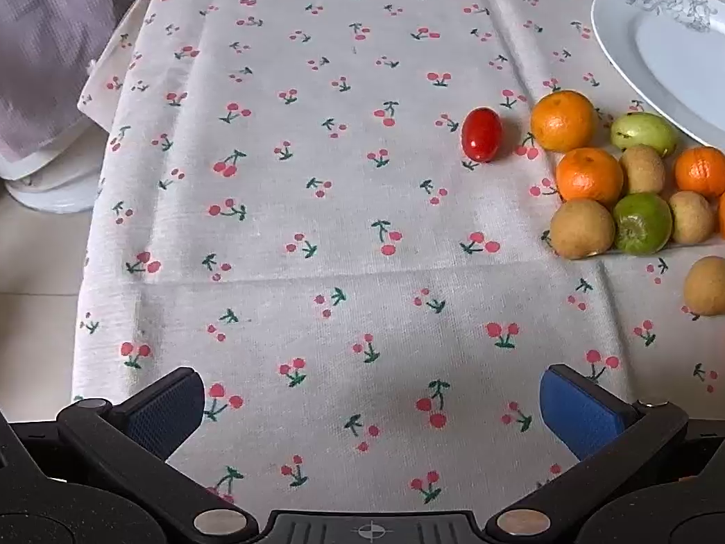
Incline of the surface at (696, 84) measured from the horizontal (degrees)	1
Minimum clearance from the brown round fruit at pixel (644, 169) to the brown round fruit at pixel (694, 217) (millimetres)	9
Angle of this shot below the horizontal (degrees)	62
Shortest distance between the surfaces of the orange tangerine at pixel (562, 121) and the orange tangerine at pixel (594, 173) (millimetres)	10
